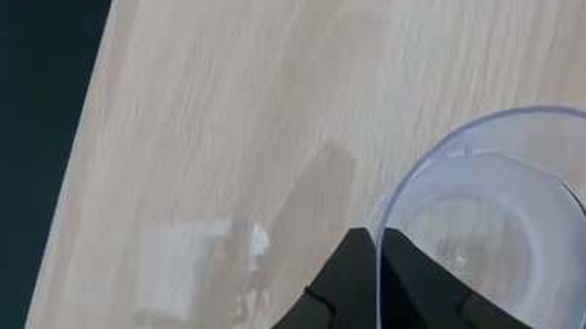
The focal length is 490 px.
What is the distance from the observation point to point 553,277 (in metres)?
0.145

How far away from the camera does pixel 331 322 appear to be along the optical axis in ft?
0.210

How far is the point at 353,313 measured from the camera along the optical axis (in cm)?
6.6

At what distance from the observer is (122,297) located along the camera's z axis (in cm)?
18.2

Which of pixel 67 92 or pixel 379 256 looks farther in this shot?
pixel 67 92

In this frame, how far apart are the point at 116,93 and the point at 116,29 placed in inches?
0.96

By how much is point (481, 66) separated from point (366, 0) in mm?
50

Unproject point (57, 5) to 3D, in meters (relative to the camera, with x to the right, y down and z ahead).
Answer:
(-0.107, -0.073, 0.233)

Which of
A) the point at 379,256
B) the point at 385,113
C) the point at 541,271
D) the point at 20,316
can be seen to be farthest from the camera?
the point at 20,316

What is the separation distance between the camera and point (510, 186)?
0.150m

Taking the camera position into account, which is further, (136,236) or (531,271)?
(136,236)

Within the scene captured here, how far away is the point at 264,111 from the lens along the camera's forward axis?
0.185 m

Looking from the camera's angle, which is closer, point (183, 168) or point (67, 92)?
point (183, 168)

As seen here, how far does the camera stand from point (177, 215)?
0.183 m

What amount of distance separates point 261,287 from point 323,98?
0.238 ft

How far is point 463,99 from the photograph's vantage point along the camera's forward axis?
17.9 centimetres

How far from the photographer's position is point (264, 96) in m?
0.185

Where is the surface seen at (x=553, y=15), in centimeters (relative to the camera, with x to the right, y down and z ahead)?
(9.9, -5.6, 18.0)

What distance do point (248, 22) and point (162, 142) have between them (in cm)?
5.5

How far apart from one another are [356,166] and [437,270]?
0.101m

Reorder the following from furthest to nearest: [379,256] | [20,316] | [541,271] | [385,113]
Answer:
1. [20,316]
2. [385,113]
3. [541,271]
4. [379,256]

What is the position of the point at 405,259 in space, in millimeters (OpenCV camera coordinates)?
(20, 17, 85)

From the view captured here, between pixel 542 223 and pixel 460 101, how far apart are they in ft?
0.180
